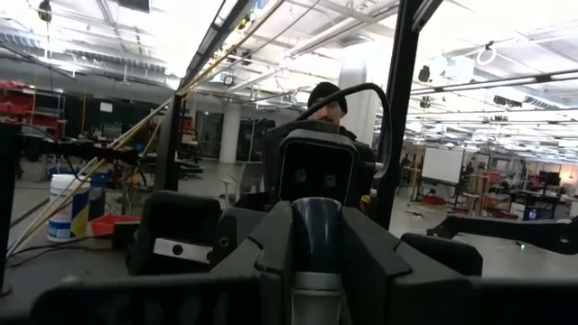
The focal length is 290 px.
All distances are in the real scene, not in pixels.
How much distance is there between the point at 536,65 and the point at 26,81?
693.5cm

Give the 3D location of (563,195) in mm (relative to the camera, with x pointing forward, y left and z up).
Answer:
(4316, -4046, -449)

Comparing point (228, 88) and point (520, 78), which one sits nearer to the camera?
point (520, 78)

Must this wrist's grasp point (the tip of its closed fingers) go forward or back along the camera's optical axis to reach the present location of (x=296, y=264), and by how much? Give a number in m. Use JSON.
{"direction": "back", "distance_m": 0.026}

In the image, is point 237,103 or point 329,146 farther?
point 237,103

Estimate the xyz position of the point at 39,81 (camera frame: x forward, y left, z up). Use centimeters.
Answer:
(410.4, 357.7, 118.6)

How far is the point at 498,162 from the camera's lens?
15.184 feet

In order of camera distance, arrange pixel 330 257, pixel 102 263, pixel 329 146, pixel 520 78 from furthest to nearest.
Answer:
pixel 520 78
pixel 102 263
pixel 329 146
pixel 330 257

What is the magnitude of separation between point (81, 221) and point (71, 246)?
0.084 meters

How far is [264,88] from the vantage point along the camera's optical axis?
464.8 centimetres

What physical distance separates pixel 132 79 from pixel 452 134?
16.818ft

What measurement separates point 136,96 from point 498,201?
233.24 inches

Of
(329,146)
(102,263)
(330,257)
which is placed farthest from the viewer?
(102,263)

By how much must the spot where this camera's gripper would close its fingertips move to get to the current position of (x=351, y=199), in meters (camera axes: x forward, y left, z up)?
(0.067, -0.026, -0.002)

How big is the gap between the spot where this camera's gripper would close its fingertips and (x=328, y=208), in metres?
0.020

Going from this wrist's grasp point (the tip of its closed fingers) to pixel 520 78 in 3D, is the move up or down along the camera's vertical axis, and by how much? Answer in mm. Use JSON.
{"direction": "up", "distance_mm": 920}

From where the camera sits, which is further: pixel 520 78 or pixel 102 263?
pixel 520 78

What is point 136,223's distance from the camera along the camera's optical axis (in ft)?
3.150

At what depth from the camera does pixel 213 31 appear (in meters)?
2.491

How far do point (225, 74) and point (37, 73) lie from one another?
8.536 ft

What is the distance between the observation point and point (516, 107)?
4.376 meters

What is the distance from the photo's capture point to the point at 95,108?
4298 millimetres

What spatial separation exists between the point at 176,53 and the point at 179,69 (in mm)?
235

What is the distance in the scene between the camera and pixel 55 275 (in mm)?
732

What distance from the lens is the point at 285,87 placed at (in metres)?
4.644

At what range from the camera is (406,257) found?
0.218 feet

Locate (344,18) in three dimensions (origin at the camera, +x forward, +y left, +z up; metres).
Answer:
(3.431, -0.624, 1.731)
